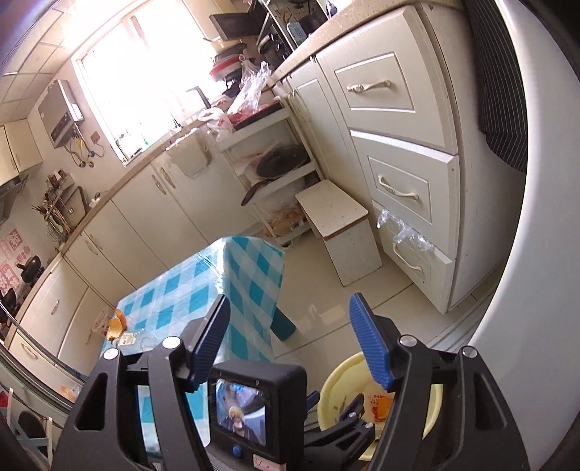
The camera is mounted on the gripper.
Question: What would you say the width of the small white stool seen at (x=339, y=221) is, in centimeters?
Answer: 16.4 centimeters.

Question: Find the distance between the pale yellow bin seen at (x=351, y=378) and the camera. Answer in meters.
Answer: 0.372 meters.

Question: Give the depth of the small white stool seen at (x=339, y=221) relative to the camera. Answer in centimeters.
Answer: 69.6 centimeters.

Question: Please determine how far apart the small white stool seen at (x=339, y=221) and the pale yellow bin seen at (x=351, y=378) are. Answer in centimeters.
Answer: 46.8 centimeters.

